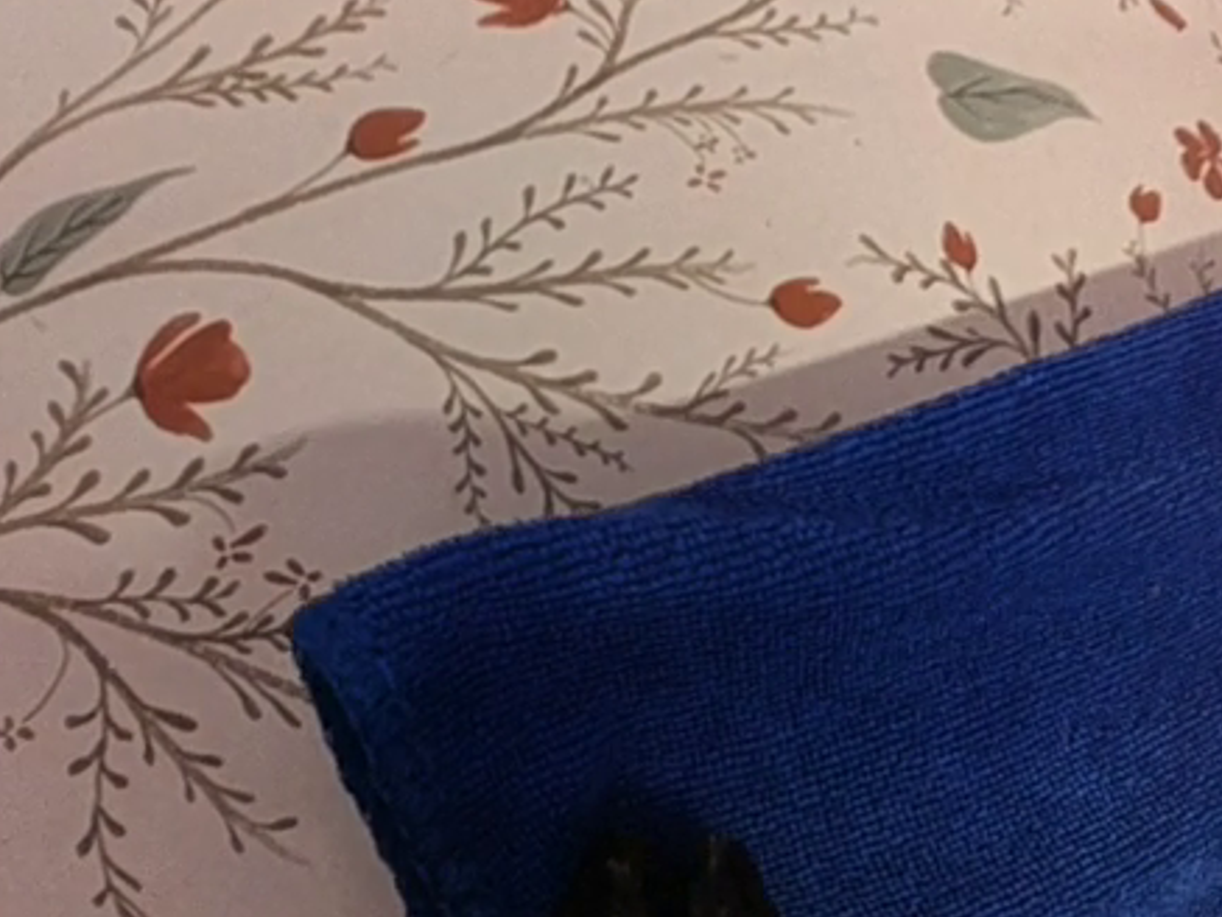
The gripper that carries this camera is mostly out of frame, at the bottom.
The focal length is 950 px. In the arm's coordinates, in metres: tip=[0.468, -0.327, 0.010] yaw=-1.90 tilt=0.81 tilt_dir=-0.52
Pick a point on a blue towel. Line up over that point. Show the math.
Blue towel: pixel (1117, 689)
Going straight down, the gripper lands at: (669, 876)
Error right in the image ~ 0.058 m
Error up in the image ~ 0.019 m
Image right, in the arm's axes = (cos(yaw), sin(yaw)) = (cos(-1.90), sin(-1.90)) = (-0.323, -0.946)
Image up, in the arm's axes = (-sin(yaw), cos(yaw)) = (0.946, -0.323)
Move = error right * image right + error up * image up = 0.058 * (-0.323, -0.946) + 0.019 * (0.946, -0.323) = (-0.001, -0.061) m
Target = tip + move = (0.468, -0.327) + (-0.001, -0.061) = (0.467, -0.388) m
Distance to move = sqrt((-0.001)**2 + (-0.061)**2) = 0.061 m
Lined up before the move (within 0.02 m)? 0.061 >= 0.02, so no
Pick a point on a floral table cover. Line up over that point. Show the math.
Floral table cover: pixel (342, 155)
Going straight down, the gripper lands at: (669, 876)
Error right in the image ~ -0.043 m
Error up in the image ~ 0.089 m
Image right, in the arm's axes = (cos(yaw), sin(yaw)) = (cos(-1.90), sin(-1.90)) = (-0.323, -0.946)
Image up, in the arm's axes = (-sin(yaw), cos(yaw)) = (0.946, -0.323)
Move = error right * image right + error up * image up = -0.043 * (-0.323, -0.946) + 0.089 * (0.946, -0.323) = (0.098, 0.012) m
Target = tip + move = (0.468, -0.327) + (0.098, 0.012) = (0.566, -0.315) m
Distance to move = sqrt(0.098**2 + 0.012**2) = 0.099 m
Lined up before the move (within 0.02 m)? 0.099 >= 0.02, so no
